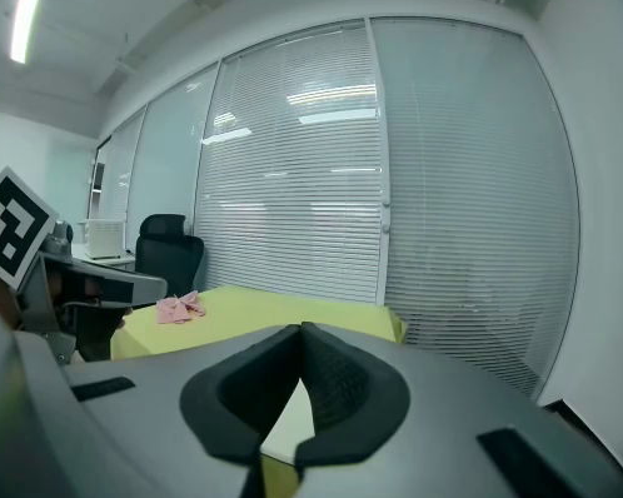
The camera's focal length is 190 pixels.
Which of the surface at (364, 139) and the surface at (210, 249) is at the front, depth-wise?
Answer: surface at (364, 139)
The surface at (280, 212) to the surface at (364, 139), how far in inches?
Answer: 19.7
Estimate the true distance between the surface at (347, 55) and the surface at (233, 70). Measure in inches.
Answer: 31.4
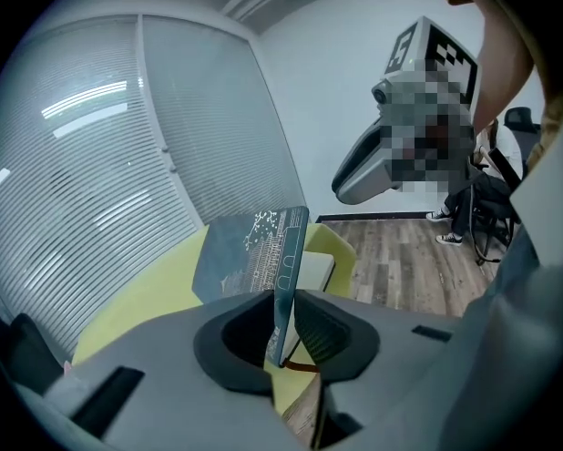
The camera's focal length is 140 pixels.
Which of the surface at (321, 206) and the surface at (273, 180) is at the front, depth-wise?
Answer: surface at (273, 180)
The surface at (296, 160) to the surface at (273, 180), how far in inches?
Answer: 18.8
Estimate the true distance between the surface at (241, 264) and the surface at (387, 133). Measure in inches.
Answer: 7.4
